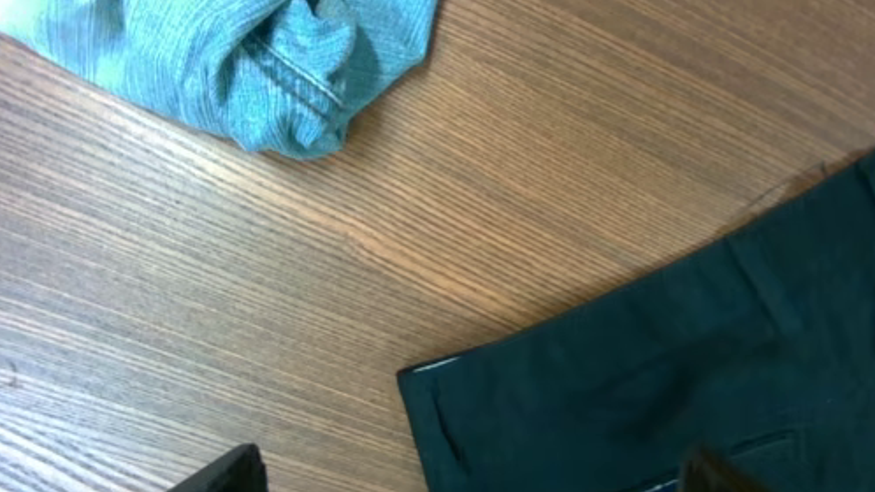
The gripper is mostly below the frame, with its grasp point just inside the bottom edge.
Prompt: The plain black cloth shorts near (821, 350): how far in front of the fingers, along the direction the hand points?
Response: Approximately 6.4 inches.

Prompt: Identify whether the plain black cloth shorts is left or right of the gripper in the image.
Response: Right.

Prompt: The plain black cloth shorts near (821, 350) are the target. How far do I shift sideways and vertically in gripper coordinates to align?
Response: Right: 6.7 inches; down: 3.3 inches.

